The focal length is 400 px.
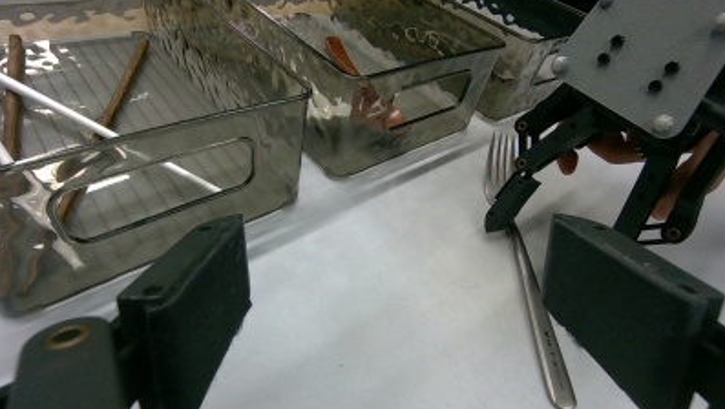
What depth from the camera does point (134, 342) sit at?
6.3cm

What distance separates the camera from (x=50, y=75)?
29.4 centimetres

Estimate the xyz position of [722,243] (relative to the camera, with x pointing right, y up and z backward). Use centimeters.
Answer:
(27.4, -3.0, -29.7)

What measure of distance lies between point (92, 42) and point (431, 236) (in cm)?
32.9

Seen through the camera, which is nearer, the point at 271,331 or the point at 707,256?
the point at 271,331

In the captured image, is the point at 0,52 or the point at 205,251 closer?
the point at 205,251

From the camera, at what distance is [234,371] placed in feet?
0.555

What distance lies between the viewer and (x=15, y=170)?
0.431 feet

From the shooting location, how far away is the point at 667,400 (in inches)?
2.68

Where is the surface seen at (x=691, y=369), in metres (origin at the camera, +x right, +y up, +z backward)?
(0.056, -0.028, -0.066)

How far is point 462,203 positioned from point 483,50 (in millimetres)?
109

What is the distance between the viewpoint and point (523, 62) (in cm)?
32.4

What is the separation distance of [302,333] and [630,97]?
18.3 cm

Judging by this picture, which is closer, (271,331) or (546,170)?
(271,331)

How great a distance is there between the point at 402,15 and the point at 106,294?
32.9cm

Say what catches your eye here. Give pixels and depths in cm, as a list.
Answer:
- fork (530, 298): 22.4 cm

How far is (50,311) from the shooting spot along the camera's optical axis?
173 millimetres

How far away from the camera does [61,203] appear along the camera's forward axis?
0.209 metres
